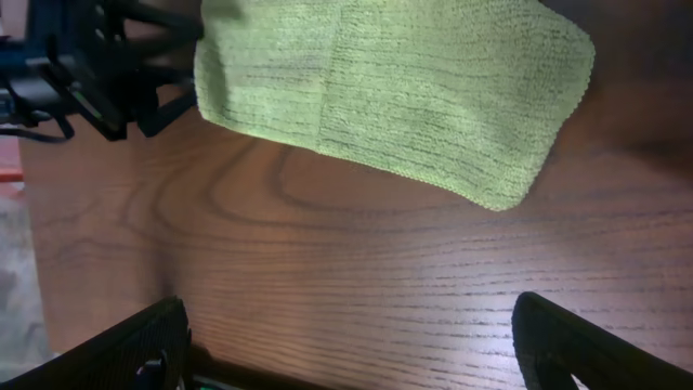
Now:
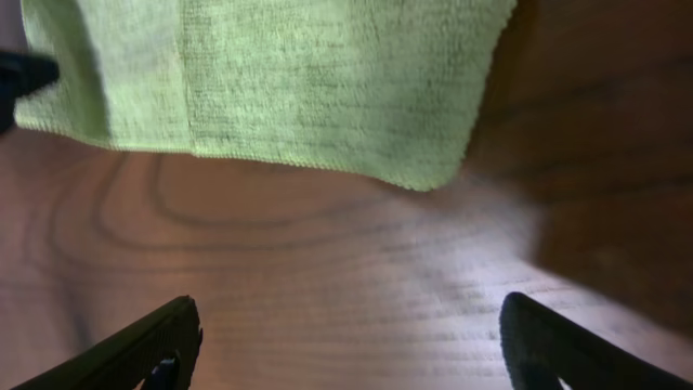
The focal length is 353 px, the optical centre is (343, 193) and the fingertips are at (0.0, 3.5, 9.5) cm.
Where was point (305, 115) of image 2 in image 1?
[416, 142]
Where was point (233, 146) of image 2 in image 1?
[350, 151]
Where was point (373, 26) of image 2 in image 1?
[478, 100]
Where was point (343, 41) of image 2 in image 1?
[456, 101]
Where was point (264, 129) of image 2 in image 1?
[379, 144]
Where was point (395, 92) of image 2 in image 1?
[486, 145]
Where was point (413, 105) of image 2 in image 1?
[497, 158]
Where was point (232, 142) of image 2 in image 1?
[350, 148]
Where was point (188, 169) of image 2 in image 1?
[310, 163]
